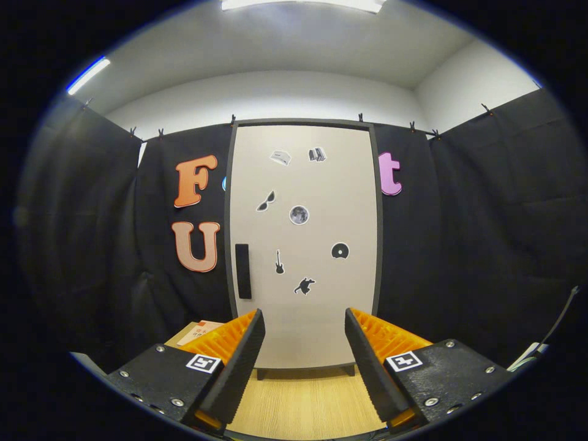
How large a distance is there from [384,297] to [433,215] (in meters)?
0.668

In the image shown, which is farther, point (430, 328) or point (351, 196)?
point (430, 328)

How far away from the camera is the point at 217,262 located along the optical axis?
1.021 metres

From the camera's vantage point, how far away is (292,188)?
0.451 metres

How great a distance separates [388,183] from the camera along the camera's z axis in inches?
43.71

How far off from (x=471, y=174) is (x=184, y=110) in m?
1.964

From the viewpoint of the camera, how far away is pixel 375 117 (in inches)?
45.54

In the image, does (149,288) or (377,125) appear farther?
(377,125)

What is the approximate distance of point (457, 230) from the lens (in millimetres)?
827

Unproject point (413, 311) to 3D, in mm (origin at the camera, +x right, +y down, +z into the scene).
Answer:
(801, 704, 1053)

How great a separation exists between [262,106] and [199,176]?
26.90 inches

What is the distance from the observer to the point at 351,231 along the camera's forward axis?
44.6 centimetres

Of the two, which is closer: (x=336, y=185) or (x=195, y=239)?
(x=336, y=185)

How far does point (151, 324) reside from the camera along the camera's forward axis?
85.4 centimetres

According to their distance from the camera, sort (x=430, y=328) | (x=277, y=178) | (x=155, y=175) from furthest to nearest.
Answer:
1. (x=155, y=175)
2. (x=430, y=328)
3. (x=277, y=178)

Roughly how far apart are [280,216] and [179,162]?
1037 mm

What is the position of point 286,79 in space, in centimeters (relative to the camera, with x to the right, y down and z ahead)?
(-8.2, -123.8, 117.2)

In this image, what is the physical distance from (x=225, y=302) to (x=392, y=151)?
148.0cm

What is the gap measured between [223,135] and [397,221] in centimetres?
124.1

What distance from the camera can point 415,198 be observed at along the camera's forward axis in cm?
109.8

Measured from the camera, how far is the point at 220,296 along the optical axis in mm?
1014

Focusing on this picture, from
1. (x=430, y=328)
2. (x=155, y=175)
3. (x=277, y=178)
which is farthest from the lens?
(x=155, y=175)

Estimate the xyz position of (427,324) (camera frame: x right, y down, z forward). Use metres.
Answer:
(0.841, 0.755, 0.902)
